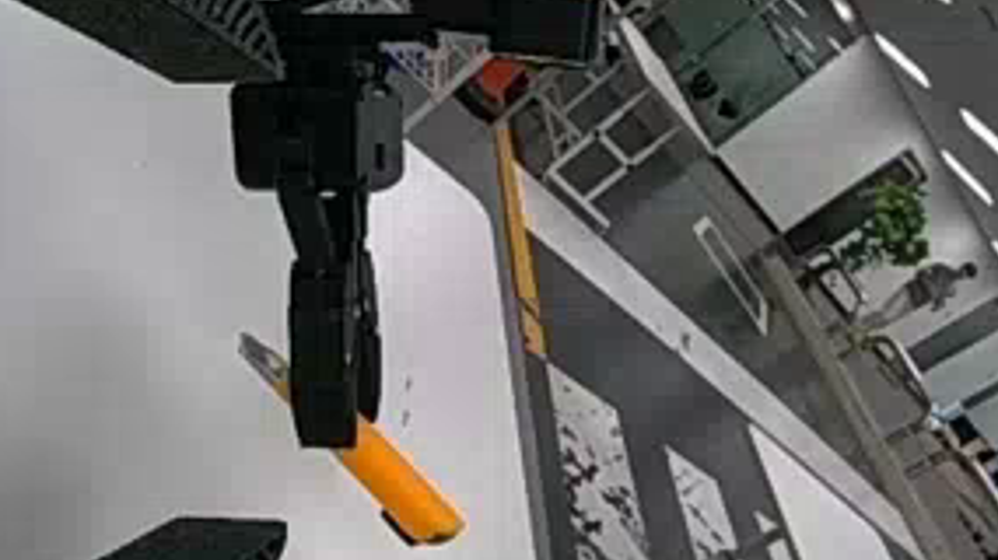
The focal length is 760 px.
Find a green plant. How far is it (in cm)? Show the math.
Pixel: (891, 243)
Endpoints: (884, 183), (884, 264)
Apparent size = 264 − 183 = 81 px
Physical size ≈ 80.8 cm
Depth = focal length × physical size ÷ apparent size = 760 × 80.8 ÷ 81 = 758.1 cm
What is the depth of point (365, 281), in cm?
38.8
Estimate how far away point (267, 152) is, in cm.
31.4
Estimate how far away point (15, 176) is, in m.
0.441
